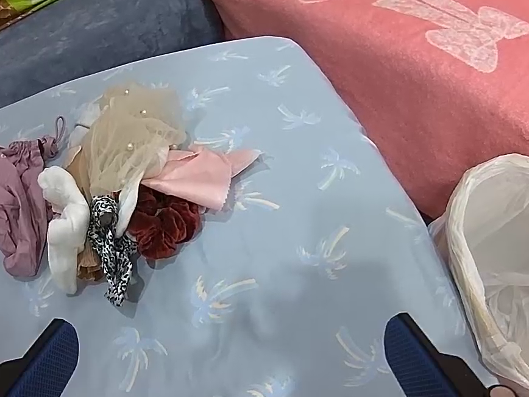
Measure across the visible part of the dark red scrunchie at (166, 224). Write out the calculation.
Real size ~ 5.3 cm
Opposite edges: (130, 220), (190, 240)
Size in pixels = sqrt((190 - 130)**2 + (240 - 220)**2) = 63 px
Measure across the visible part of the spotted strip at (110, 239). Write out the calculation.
Real size ~ 7.5 cm
Opposite edges: (96, 196), (127, 289)
Size in pixels = sqrt((127 - 96)**2 + (289 - 196)**2) = 98 px
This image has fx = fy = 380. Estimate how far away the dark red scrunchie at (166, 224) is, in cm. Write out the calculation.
Depth = focal length * real size / size in pixels = 380 * 5.3 / 63 = 32.0 cm
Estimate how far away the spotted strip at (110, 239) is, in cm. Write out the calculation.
Depth = focal length * real size / size in pixels = 380 * 7.5 / 98 = 29.1 cm
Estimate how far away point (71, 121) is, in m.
0.452
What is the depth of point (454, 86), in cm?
37.4
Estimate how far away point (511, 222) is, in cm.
35.7
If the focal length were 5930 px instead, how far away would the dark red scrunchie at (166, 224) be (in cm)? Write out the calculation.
Depth = focal length * real size / size in pixels = 5930 * 5.3 / 63 = 498.9 cm
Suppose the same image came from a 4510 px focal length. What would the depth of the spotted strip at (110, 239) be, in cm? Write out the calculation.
Depth = focal length * real size / size in pixels = 4510 * 7.5 / 98 = 345.2 cm
